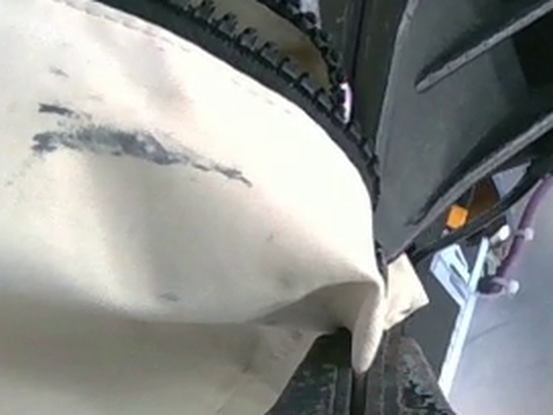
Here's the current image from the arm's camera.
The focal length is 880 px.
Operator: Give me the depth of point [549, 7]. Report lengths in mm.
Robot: 187 millimeters
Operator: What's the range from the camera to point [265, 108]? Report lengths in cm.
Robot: 12.5 centimeters
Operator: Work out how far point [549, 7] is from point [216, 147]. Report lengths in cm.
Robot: 10.1 centimeters
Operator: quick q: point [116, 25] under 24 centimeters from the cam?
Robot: Yes
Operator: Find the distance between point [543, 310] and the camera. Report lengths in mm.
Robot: 535 millimeters
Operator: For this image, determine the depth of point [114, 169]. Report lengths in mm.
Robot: 121 millimeters
